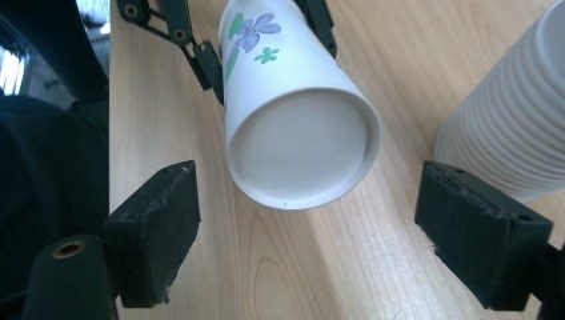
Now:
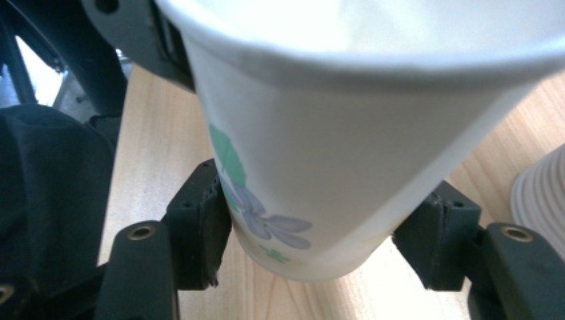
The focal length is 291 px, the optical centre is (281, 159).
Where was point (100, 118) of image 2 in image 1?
[81, 103]
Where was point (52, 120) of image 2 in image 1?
[38, 109]
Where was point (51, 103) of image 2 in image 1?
[17, 91]
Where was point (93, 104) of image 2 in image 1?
[70, 90]
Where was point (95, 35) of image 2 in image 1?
[63, 21]
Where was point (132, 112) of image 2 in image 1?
[118, 96]
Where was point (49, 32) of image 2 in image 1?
[16, 21]
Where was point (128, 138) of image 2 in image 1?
[118, 119]
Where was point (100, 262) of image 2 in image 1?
hidden
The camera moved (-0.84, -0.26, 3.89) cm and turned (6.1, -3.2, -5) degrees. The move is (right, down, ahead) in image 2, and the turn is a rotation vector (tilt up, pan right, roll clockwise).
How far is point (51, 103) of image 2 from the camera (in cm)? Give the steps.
Same point in image 1: (17, 91)
Lens distortion: small
With the camera's turn undone = (17, 91) rotated by (-6.1, 3.2, 5) degrees = (56, 105)
Parallax in x = 56 − 51 = 5 px, too small to triangulate
Depth by eye ≈ 104.4 cm
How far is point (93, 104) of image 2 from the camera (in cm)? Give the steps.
Same point in image 1: (70, 90)
Lens distortion: small
With the camera's turn undone = (70, 90) rotated by (-6.1, 3.2, 5) degrees = (103, 108)
Parallax in x = 103 − 93 = 10 px
Pixels from centre = 103 − 281 = -178 px
Depth = (focal length × move right − pixels from centre × move ahead) / parallax = (291 × (-0.84) − (-178) × 3.89) / 10 = (-244.44 − (-692.42)) / 10 = 447.98 / 10 = 44.8 cm
